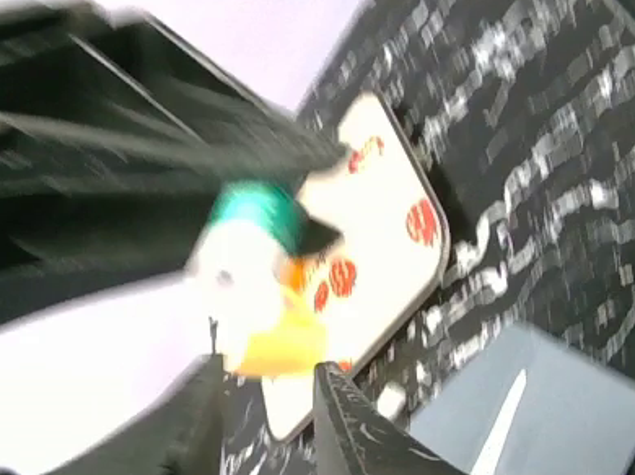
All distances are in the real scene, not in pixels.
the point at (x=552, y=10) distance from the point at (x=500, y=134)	10.0 cm
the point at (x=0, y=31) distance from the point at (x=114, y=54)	3.0 cm
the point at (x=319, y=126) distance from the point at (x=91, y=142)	69.9 cm
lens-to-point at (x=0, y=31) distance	16.5 cm
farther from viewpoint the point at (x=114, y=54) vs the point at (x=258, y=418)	the point at (x=258, y=418)
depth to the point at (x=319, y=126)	83.1 cm
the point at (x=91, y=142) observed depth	14.4 cm
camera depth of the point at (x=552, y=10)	52.5 cm
